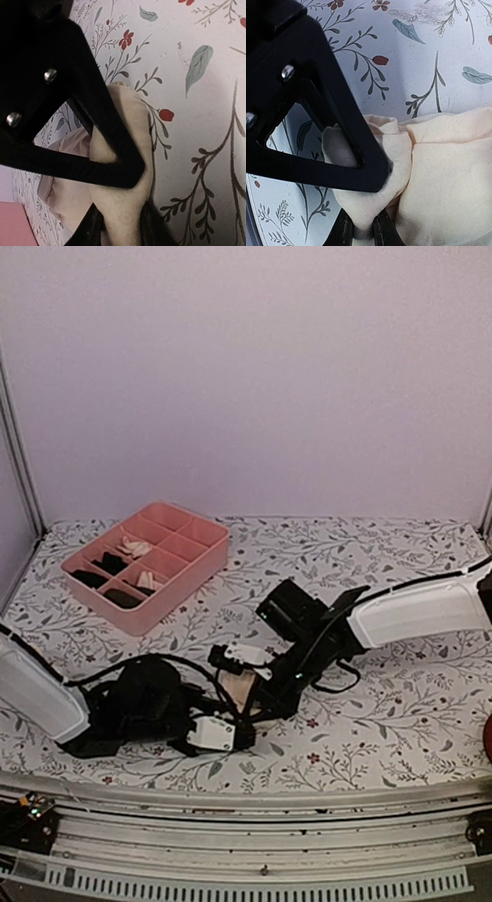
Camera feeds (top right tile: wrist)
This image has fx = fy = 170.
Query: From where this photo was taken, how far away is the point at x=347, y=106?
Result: ~2.7 inches
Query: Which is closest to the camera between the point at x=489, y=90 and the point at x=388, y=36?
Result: the point at x=489, y=90
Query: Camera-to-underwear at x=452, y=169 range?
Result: ~3.3 inches
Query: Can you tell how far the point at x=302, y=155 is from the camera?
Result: ~4.9 inches
